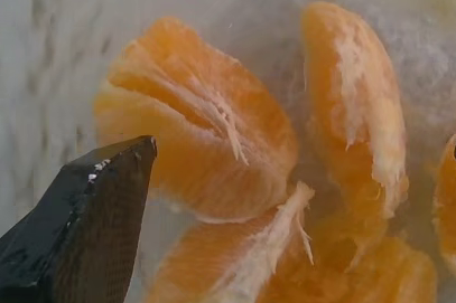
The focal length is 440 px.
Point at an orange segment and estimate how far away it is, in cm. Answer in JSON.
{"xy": [173, 88], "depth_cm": 10.1}
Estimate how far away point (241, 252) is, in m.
0.098
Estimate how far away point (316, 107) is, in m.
0.114
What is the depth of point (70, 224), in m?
0.063
